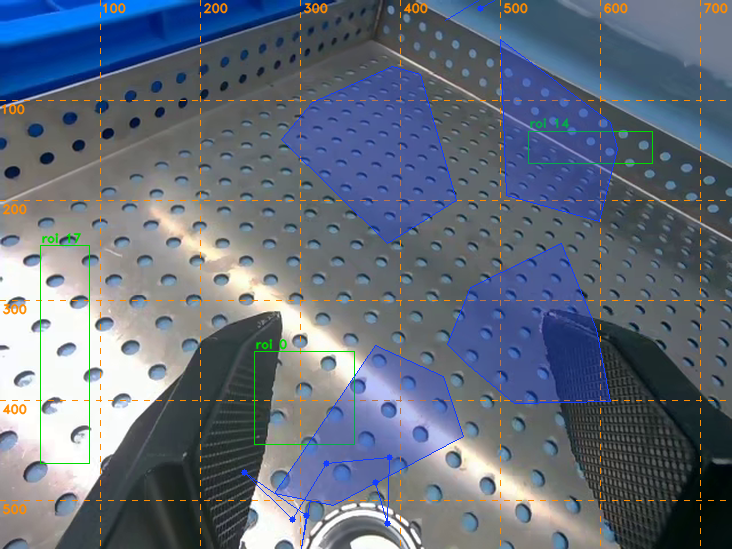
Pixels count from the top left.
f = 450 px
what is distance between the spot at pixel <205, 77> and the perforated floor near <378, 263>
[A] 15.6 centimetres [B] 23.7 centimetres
A
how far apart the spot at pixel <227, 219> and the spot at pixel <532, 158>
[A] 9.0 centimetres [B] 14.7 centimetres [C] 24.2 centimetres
C
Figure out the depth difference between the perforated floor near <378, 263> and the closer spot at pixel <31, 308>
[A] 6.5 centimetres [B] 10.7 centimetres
A
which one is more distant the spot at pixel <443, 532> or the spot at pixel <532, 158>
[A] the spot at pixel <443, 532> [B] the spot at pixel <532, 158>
B
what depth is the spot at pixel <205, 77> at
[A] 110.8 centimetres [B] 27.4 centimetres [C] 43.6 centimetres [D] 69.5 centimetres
B
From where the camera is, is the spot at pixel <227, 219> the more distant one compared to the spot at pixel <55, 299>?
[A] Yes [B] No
A
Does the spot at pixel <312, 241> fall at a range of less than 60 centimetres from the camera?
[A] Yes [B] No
A
